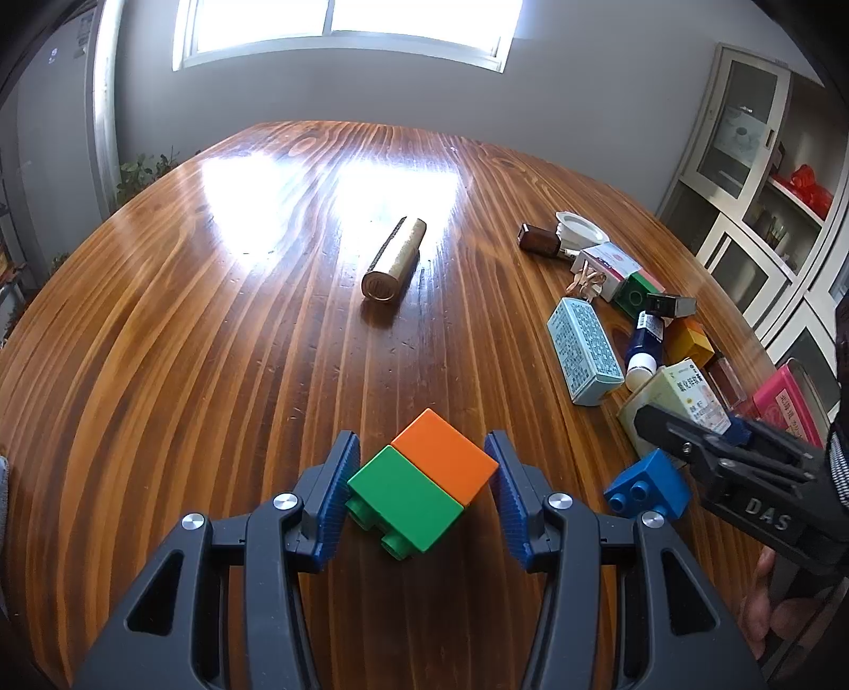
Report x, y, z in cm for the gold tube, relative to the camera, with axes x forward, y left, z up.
(18.8, 1.3, 5.6)
